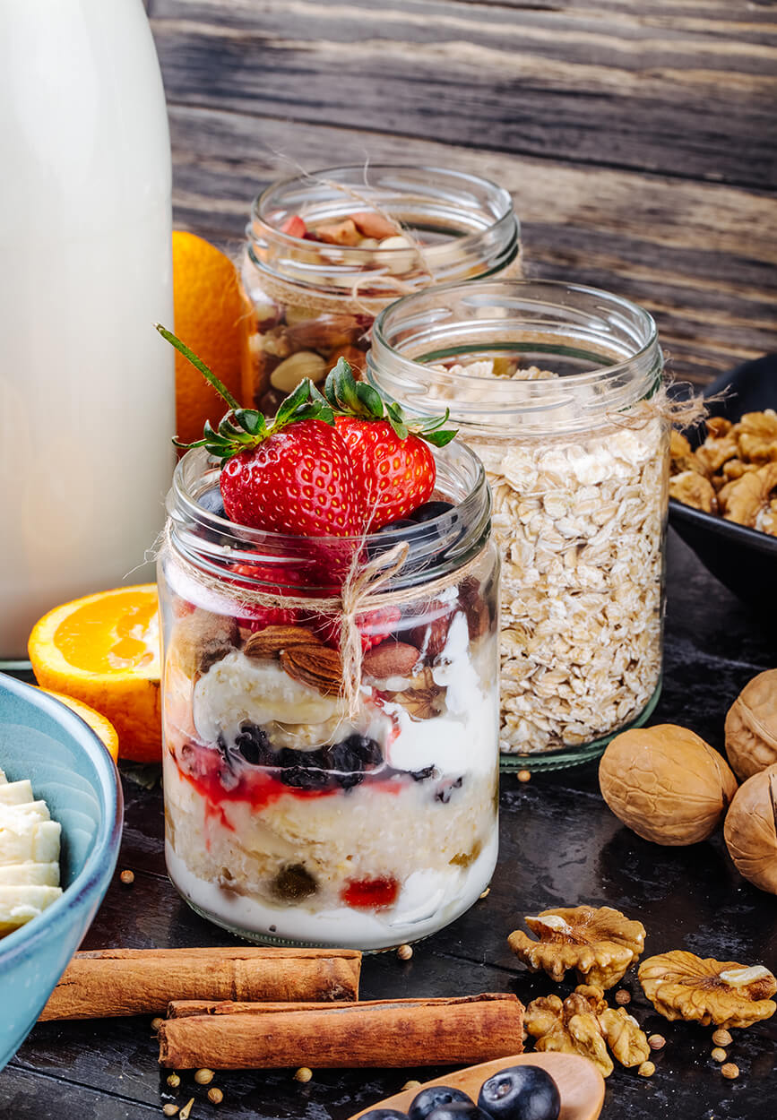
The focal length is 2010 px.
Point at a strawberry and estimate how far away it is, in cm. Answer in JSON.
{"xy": [282, 462], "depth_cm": 45.5}
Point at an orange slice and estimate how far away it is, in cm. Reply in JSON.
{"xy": [107, 662], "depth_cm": 55.3}
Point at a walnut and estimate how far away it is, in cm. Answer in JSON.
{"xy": [582, 943], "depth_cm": 47.9}
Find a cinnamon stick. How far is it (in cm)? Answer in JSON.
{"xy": [347, 1034], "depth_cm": 45.1}
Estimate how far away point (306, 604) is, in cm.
45.4
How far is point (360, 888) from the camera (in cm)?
47.4
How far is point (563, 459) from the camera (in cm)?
52.5
